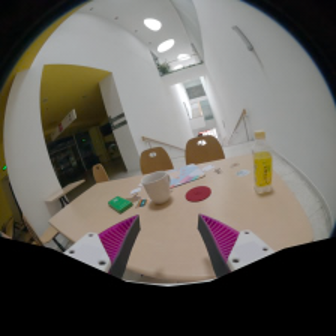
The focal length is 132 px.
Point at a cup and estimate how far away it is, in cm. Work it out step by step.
Position in the image: (156, 188)
Edges: (144, 187), (168, 187)
Size in pixels = 168 - 144 = 24 px
Real size ≈ 7.9 cm
Depth = focal length * real size / size in pixels = 132 * 7.9 / 24 = 43.4 cm
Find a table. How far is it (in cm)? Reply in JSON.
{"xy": [165, 225], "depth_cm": 33.6}
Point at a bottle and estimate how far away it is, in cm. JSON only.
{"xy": [263, 164], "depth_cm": 27.0}
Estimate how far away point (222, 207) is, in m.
0.327
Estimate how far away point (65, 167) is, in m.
5.691
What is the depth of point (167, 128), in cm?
540.5
